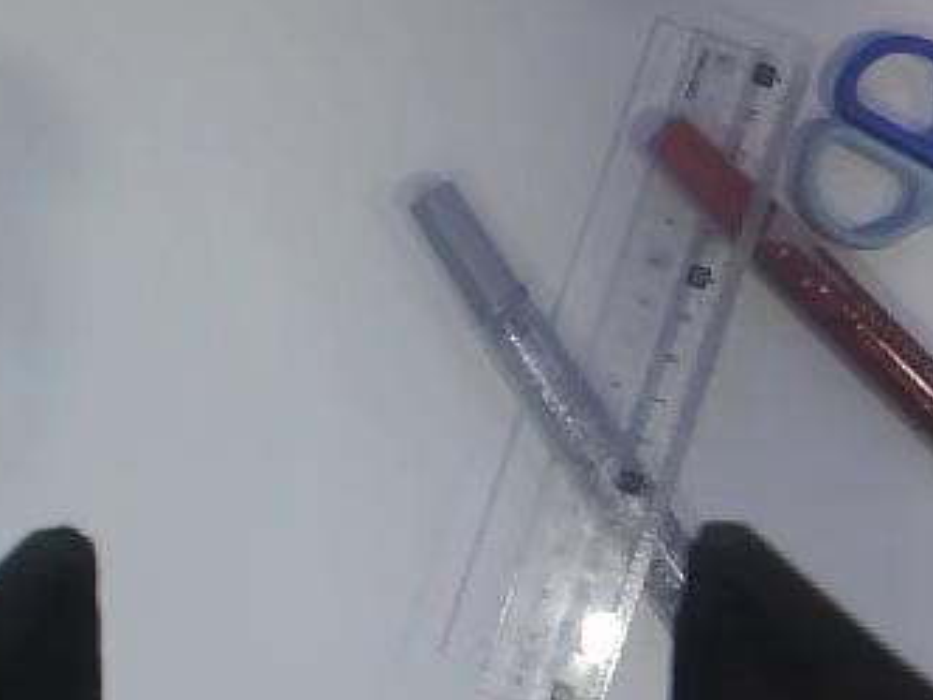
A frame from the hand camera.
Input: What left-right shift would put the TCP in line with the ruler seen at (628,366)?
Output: 5.9 cm right
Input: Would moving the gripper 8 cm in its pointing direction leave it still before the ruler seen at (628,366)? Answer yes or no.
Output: yes
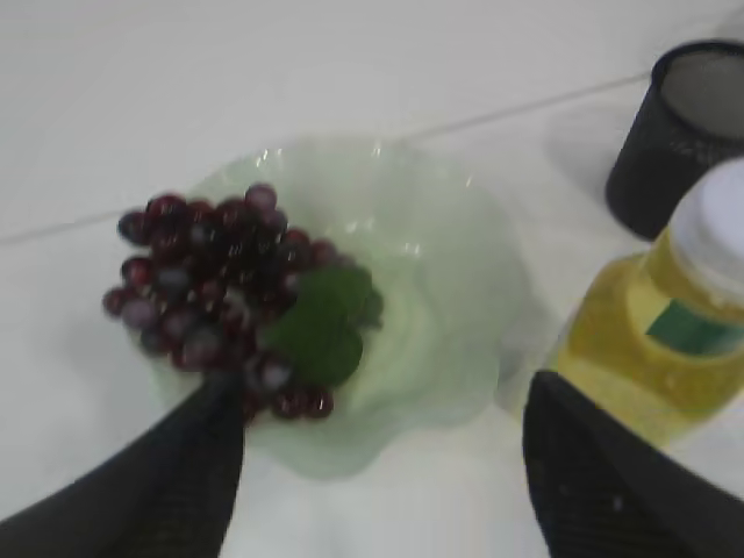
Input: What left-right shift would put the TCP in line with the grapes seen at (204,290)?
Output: 9.1 cm left
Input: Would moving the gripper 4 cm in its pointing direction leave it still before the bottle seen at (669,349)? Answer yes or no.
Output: yes
